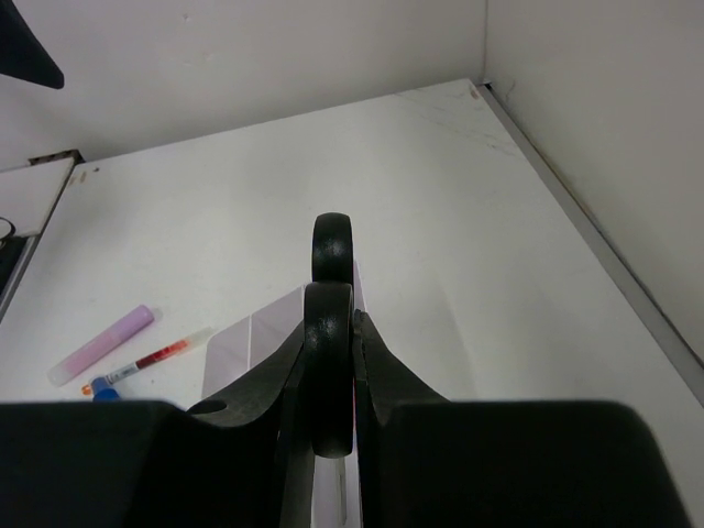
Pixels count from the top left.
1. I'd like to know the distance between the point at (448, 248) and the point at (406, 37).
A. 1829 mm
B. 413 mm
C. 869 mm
B. 413 mm
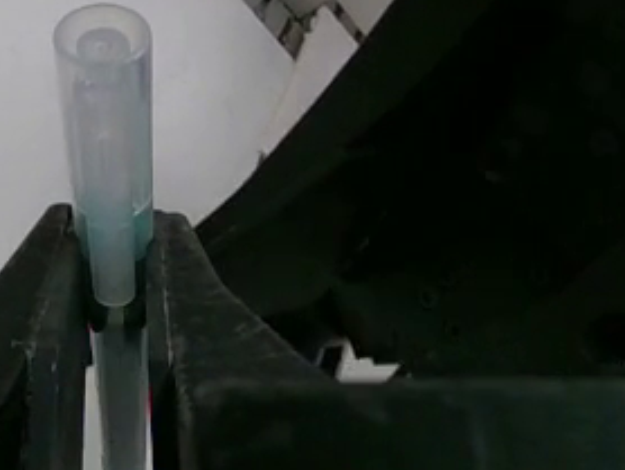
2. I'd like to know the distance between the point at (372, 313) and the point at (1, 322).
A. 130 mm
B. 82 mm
A. 130 mm
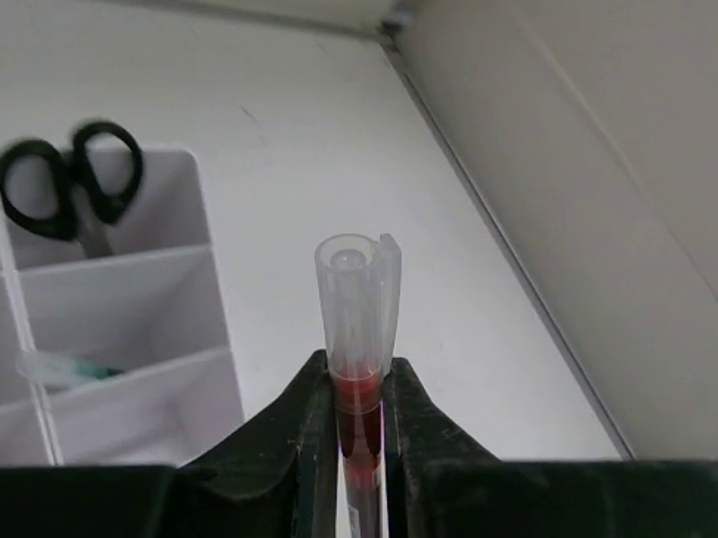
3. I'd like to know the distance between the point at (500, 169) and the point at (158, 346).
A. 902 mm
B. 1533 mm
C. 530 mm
C. 530 mm
